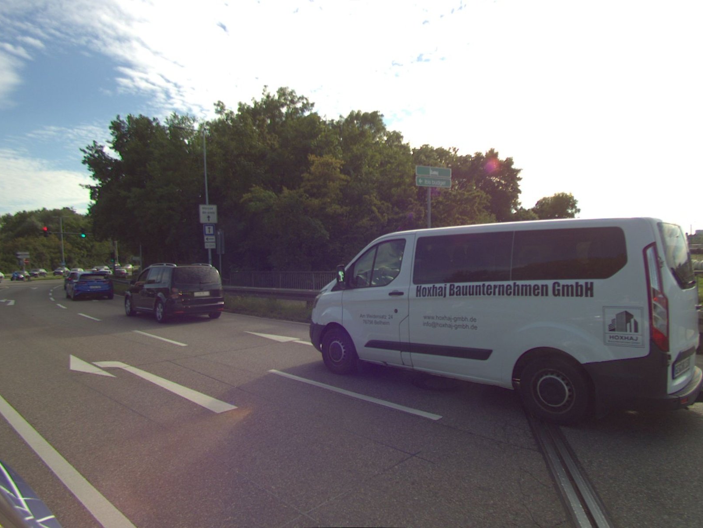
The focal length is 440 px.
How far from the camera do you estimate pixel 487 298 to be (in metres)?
4.50

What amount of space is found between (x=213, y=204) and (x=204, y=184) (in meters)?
1.64

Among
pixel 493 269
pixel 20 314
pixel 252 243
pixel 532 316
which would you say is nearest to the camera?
pixel 532 316

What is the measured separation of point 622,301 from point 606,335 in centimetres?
32

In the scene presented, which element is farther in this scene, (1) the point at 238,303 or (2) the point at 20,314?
(2) the point at 20,314

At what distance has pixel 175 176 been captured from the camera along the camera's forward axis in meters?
28.9

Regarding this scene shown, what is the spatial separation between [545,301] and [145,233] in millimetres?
30412

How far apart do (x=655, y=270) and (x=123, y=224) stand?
33.2 metres

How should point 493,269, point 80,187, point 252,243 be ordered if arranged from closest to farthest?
point 493,269 → point 252,243 → point 80,187

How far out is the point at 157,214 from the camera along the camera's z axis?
25488 mm

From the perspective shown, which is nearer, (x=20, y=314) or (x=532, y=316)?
(x=532, y=316)

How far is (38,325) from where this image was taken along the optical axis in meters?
12.3

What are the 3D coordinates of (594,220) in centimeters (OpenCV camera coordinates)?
(220, -38, 395)

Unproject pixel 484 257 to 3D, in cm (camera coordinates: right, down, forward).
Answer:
(143, -7, 468)

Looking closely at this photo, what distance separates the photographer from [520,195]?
167 feet

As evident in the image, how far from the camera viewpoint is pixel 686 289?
11.3 feet

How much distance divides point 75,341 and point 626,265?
10.1 meters

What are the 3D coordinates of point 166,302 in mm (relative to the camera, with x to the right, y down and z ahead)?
(-5110, 1018, 12201)

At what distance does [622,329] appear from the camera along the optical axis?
12.1 feet

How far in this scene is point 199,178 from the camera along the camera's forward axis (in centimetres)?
2660

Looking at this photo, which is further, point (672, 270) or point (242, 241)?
point (242, 241)

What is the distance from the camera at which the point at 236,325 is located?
11.5 meters

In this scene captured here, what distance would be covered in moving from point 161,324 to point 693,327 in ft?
38.6
